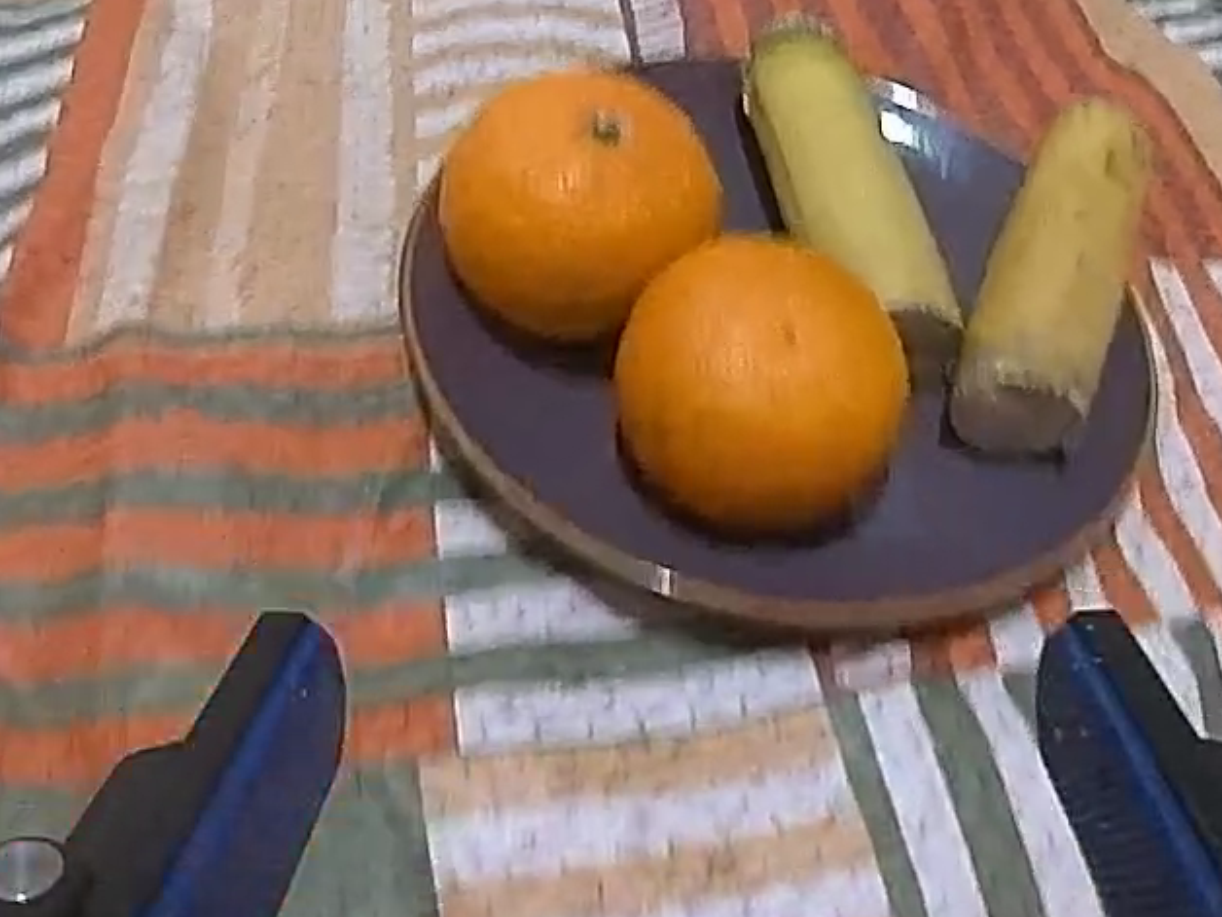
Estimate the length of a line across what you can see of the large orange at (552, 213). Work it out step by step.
True size ≈ 6.6 cm
Edge pixels: (470, 294), (668, 99)
Size in pixels = √((668 − 470)² + (294 − 99)²) = 278 px
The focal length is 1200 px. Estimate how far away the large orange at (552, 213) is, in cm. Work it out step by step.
Distance from the camera = focal length × true size / size in pixels = 1200 × 6.6 / 278 = 28.5 cm
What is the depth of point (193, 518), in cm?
25.0
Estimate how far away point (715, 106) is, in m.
0.357
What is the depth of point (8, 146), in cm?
32.4
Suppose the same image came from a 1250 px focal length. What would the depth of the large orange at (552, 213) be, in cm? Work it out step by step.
Distance from the camera = focal length × true size / size in pixels = 1250 × 6.6 / 278 = 29.7 cm
